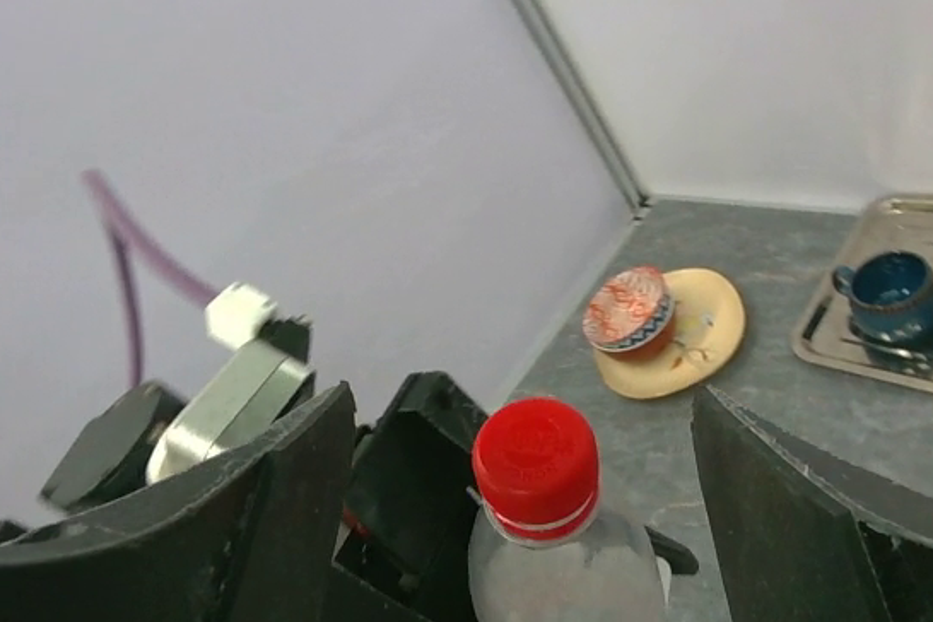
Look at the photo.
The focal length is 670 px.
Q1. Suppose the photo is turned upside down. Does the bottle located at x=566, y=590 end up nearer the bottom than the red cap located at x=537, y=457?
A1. No.

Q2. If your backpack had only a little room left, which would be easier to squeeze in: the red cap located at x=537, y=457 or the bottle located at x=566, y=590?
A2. The red cap.

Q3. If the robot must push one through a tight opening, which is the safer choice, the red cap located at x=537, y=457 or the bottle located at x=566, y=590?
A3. The red cap.

